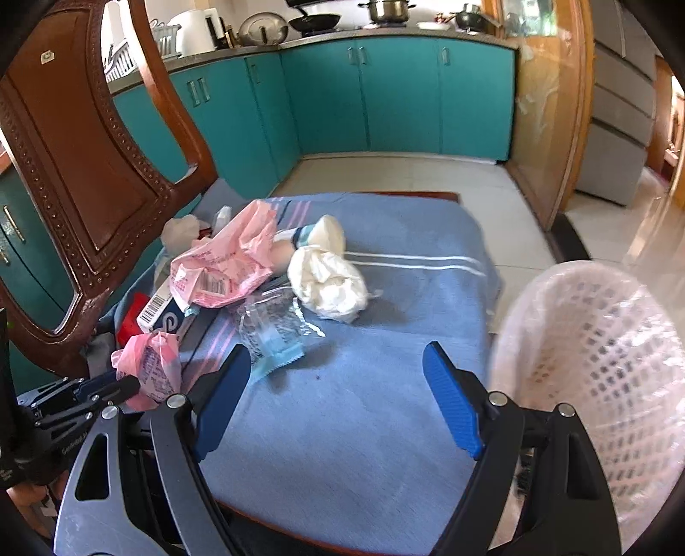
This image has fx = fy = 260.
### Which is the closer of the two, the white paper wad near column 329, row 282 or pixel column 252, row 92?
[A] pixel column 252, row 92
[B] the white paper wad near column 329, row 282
B

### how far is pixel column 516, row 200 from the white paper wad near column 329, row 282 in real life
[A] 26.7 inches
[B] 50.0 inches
B

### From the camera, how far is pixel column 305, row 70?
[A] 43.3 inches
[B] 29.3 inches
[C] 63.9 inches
A

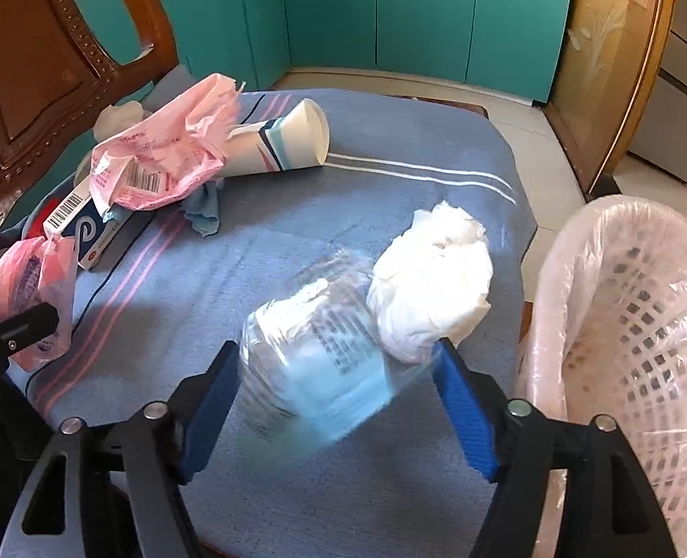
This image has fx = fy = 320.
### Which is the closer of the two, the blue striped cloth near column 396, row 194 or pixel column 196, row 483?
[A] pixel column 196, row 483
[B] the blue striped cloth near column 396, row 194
A

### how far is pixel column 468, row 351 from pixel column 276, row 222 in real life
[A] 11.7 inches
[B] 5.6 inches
B

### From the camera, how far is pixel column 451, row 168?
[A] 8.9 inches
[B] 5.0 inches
A

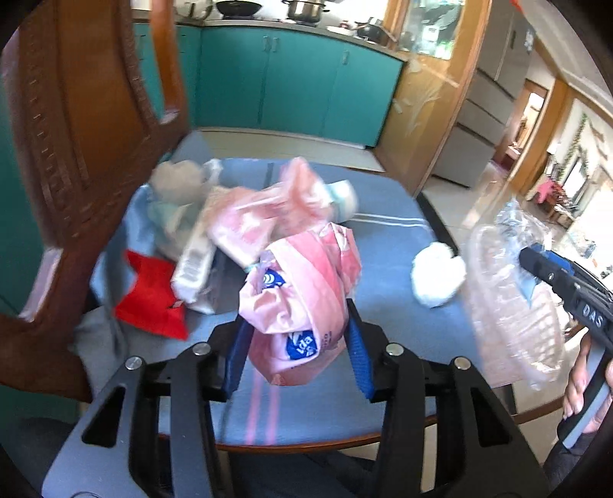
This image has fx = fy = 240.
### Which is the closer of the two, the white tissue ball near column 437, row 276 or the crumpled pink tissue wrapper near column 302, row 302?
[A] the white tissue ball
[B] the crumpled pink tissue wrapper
B

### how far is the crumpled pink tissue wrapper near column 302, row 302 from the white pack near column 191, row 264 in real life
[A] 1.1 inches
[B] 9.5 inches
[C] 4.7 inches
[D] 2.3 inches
C

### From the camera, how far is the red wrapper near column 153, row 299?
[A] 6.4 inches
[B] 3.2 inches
A

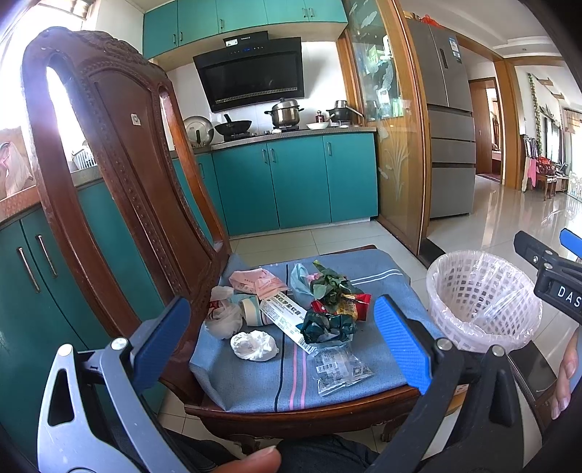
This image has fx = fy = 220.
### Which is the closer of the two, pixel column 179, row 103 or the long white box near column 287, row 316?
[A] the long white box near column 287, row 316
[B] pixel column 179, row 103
A

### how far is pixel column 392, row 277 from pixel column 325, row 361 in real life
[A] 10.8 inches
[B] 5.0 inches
A

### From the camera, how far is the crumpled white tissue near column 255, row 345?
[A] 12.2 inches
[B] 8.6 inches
A

